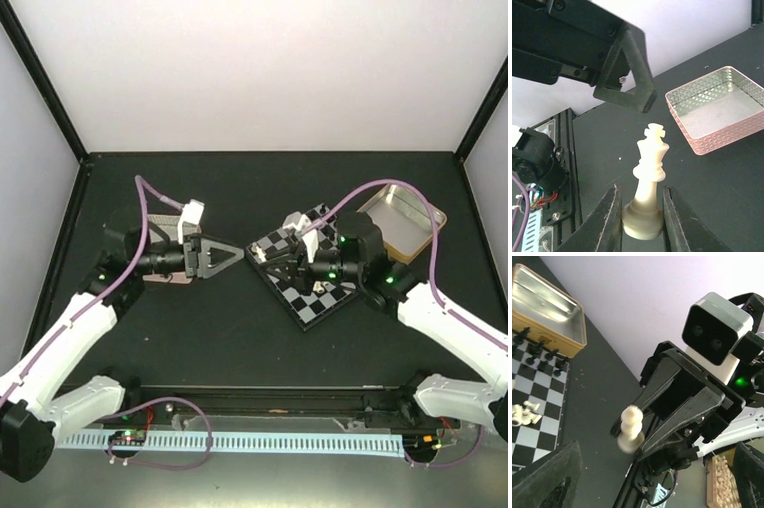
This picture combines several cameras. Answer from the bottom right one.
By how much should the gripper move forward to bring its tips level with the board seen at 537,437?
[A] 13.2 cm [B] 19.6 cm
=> [B] 19.6 cm
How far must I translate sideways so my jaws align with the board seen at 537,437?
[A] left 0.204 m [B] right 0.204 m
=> [A] left 0.204 m
